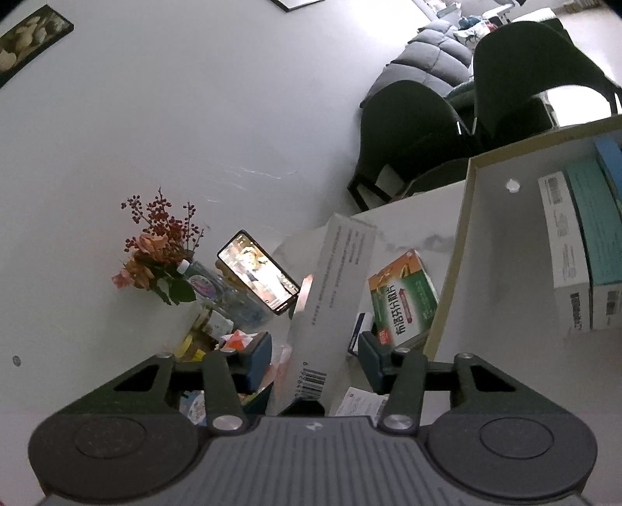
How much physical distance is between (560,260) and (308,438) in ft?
0.701

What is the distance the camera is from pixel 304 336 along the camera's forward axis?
0.162 m

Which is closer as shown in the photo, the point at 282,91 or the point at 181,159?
the point at 181,159

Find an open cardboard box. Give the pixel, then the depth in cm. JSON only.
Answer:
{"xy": [459, 249], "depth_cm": 21.6}

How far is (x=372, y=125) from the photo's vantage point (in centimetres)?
103.9

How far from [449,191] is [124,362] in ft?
2.704

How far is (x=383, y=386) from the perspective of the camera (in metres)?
0.090

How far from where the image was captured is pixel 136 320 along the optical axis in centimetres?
63.9

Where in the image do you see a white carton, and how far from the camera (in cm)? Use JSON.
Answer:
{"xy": [559, 252], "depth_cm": 16.0}

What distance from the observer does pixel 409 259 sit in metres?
0.389

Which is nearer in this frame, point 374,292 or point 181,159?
point 374,292

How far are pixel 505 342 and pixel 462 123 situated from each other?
787mm

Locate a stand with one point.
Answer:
[227,274]

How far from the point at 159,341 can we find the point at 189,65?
89.9 cm

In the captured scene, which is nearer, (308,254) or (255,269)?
(255,269)

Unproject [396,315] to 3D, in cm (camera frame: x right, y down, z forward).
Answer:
(10.2, 5.9, 34.6)

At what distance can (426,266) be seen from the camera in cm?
38.5

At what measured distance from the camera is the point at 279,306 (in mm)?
528

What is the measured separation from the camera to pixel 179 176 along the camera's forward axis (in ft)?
2.425

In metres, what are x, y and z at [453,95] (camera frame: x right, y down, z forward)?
(0.543, -0.669, 0.886)

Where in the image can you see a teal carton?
(598, 225)
